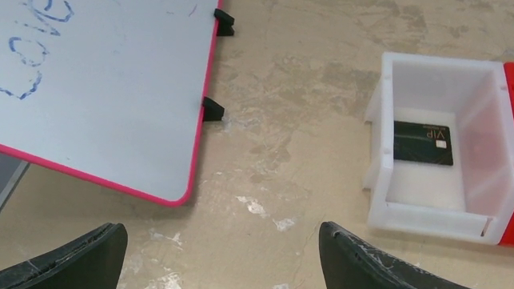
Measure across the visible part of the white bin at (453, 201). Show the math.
Physical size ≈ 18.4 cm
Edges: (437, 235), (453, 58)
Size in pixels = √((453 - 437)² + (235 - 58)²) = 178 px
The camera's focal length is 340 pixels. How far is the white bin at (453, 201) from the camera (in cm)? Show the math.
Depth = focal length · physical size / size in pixels = 340 · 18.4 / 178 = 35.1 cm
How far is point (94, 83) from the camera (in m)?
0.329
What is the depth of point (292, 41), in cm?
48.8
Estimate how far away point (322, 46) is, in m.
0.480
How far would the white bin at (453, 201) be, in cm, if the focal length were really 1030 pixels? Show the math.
Depth = focal length · physical size / size in pixels = 1030 · 18.4 / 178 = 106.5 cm
